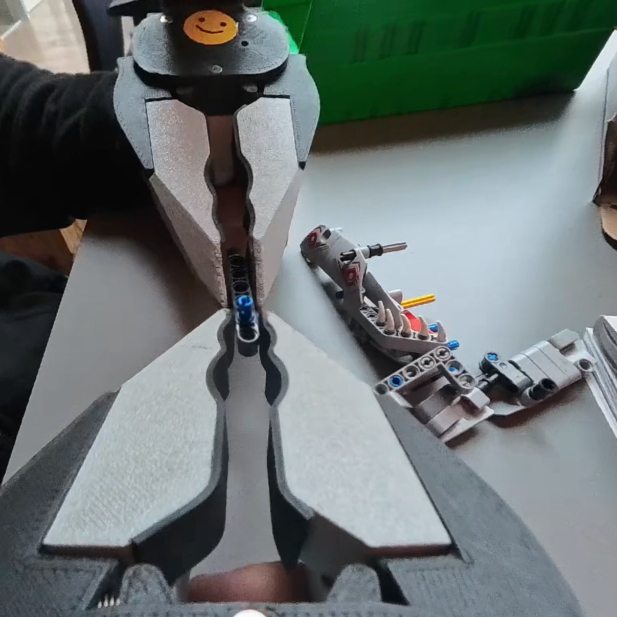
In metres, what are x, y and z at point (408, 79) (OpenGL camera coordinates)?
(0.083, 0.201, -0.415)

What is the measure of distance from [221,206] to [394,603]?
0.216 metres

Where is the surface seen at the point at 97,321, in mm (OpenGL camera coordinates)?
(-134, -9, -242)

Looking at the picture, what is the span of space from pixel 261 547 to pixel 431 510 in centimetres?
11.7

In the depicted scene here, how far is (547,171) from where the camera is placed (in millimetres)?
369

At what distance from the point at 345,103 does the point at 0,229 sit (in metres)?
0.334

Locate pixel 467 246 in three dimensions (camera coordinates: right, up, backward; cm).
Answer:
(10.1, 3.8, -30.1)

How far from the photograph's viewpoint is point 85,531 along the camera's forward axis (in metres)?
0.057

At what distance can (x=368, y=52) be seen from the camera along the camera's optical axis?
15.21 inches

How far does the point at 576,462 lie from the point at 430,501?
16.0cm

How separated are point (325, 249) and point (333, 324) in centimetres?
4.8

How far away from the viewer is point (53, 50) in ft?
9.985

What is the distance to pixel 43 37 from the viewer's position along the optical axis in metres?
3.252

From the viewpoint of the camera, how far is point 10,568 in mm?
50

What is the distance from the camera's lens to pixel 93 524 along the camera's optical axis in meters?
0.058

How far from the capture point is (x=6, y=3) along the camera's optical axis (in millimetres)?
3486

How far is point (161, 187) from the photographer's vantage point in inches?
6.44
